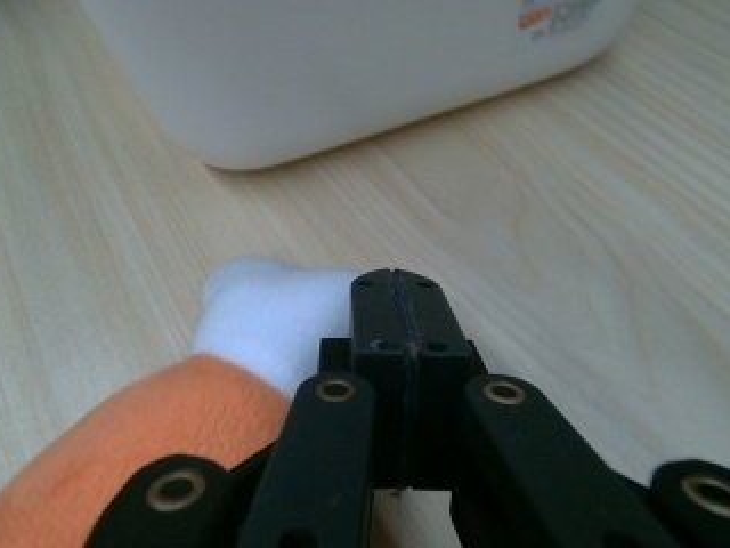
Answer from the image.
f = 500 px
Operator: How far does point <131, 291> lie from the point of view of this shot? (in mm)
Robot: Looks like 149 mm.
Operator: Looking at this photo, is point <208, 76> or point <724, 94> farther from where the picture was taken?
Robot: I'd go with point <724, 94>.
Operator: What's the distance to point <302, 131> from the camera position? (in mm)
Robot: I'd say 152 mm.
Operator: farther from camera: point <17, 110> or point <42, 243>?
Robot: It would be point <17, 110>.
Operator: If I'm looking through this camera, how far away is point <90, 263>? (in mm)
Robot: It's 155 mm away.
